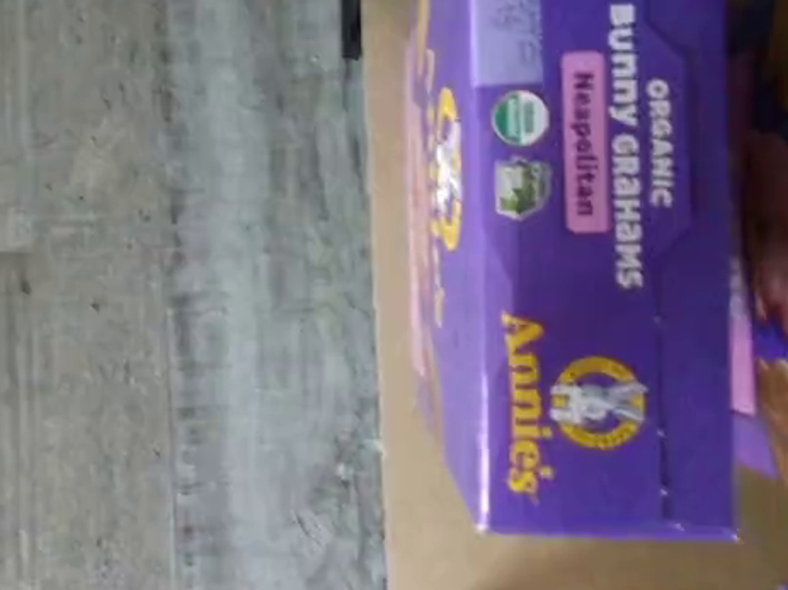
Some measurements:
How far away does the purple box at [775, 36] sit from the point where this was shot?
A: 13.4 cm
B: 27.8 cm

B

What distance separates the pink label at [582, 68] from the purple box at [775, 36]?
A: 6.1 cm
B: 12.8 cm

B

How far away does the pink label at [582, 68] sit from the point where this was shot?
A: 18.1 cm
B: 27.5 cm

A

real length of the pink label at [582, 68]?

3.2 cm.

